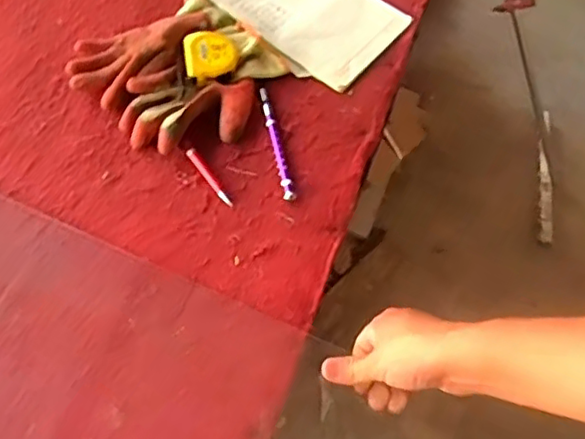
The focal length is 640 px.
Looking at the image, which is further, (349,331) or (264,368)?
(349,331)

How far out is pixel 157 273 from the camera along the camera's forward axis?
67.4 cm

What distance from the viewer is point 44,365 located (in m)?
0.610

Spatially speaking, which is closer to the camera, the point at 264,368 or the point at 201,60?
the point at 264,368

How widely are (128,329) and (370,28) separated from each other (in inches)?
21.22

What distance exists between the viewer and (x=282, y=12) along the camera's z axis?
2.935 feet

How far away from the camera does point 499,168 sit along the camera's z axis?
77.26 inches

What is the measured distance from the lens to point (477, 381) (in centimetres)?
55.1

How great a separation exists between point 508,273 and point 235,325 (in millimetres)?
1323

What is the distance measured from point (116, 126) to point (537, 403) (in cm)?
54.2

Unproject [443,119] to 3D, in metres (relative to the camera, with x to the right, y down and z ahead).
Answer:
(0.466, -0.310, 1.982)

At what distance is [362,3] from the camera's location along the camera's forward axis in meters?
0.936

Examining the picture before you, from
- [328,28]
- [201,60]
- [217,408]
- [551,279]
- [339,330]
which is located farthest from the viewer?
[551,279]

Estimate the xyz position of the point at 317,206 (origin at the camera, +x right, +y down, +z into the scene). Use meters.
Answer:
(0.029, -0.015, 0.738)

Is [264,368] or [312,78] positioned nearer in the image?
[264,368]

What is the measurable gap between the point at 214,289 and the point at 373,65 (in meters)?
0.396

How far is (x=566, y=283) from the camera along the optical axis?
6.000ft

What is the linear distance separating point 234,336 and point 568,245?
1.608 m

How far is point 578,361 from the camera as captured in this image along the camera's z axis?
0.498 metres

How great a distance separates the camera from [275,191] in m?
0.743

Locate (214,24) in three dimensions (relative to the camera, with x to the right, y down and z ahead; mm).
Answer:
(-107, -267, 864)

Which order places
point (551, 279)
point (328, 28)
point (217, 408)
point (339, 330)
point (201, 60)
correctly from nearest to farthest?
point (217, 408)
point (201, 60)
point (328, 28)
point (339, 330)
point (551, 279)

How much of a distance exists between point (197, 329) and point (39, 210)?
0.228 metres
